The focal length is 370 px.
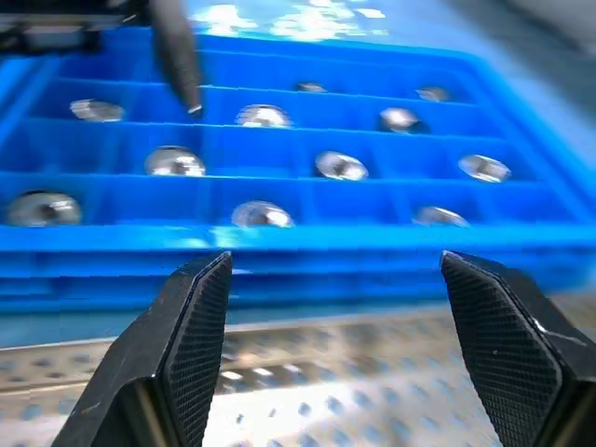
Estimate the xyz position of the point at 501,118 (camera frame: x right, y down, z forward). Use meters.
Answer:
(0.163, -0.082, 0.284)

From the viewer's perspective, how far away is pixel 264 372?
0.176m

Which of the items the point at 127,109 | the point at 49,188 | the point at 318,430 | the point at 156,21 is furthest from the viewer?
the point at 127,109

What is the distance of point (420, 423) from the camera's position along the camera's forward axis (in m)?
0.173

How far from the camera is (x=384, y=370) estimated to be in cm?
18.6

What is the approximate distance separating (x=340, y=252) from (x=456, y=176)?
132 mm

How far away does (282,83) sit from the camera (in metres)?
0.318

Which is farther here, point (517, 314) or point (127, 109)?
point (127, 109)

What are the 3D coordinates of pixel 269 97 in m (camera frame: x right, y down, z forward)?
(-0.017, -0.095, 0.277)

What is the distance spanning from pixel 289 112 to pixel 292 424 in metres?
0.214

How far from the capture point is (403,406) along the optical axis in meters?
0.176

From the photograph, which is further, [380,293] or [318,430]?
[380,293]

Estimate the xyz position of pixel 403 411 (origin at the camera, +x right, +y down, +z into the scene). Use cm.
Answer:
(5.3, 9.0, 17.5)

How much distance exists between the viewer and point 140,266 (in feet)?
0.508

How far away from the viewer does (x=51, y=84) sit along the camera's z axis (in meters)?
0.249

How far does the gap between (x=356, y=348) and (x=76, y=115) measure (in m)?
0.229

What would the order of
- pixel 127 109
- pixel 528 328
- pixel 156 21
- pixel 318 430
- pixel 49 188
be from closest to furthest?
pixel 528 328
pixel 156 21
pixel 318 430
pixel 49 188
pixel 127 109

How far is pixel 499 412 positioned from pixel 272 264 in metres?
0.108

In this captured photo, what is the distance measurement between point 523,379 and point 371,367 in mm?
128

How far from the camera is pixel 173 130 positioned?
9.22 inches

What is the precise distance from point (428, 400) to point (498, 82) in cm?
25.9

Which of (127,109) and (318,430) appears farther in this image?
(127,109)

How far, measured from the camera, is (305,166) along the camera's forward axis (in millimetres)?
245
